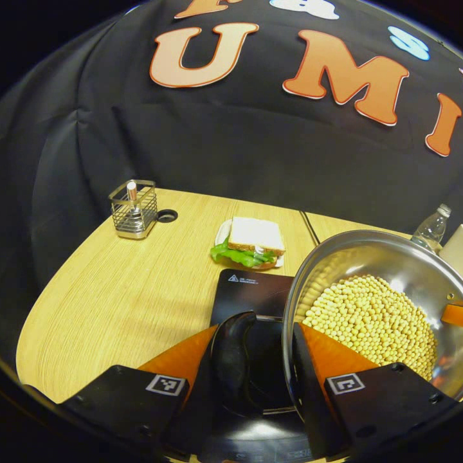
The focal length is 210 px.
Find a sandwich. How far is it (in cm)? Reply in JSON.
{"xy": [251, 246], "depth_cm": 37.4}
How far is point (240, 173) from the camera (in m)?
0.59
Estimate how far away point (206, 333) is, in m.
0.12
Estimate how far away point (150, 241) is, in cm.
39.0
